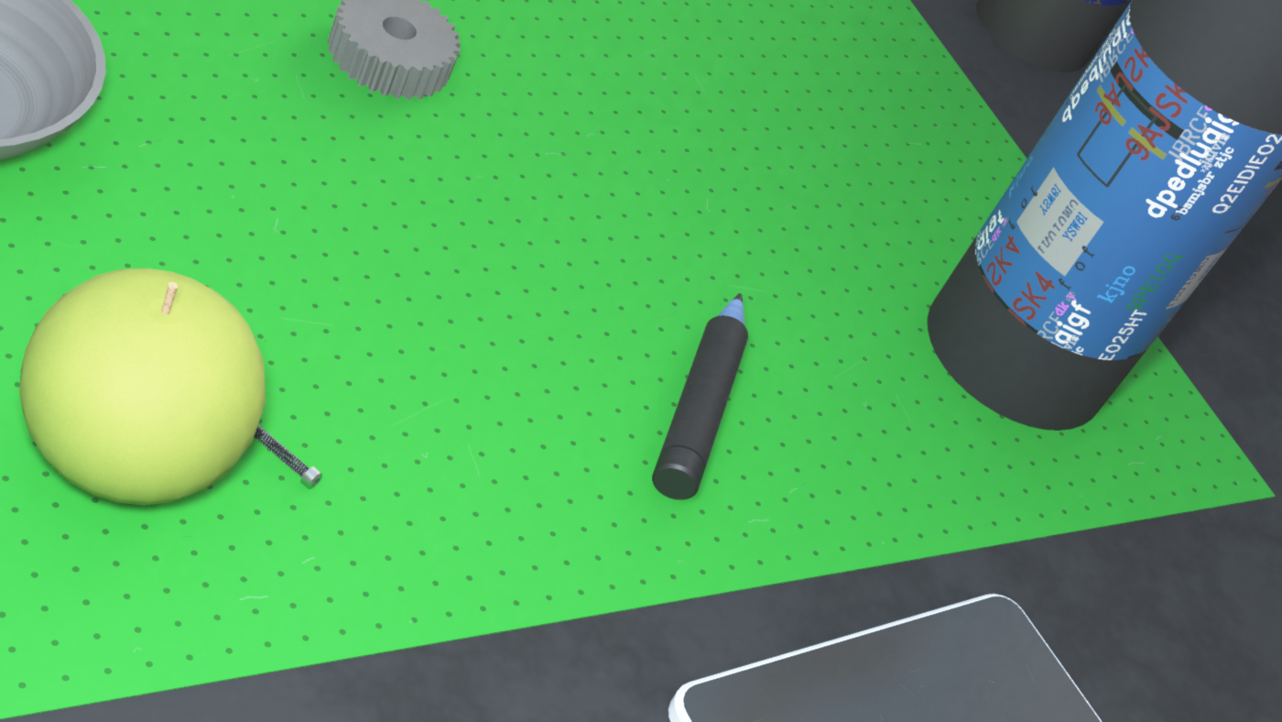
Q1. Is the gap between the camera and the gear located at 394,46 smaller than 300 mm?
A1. no

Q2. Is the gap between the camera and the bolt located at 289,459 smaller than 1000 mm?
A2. yes

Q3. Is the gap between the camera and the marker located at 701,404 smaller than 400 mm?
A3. no

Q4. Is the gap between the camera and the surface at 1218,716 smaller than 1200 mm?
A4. yes

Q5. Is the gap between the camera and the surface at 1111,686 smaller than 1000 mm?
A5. yes

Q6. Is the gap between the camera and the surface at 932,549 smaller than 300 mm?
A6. no

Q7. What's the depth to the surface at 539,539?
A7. approximately 608 mm

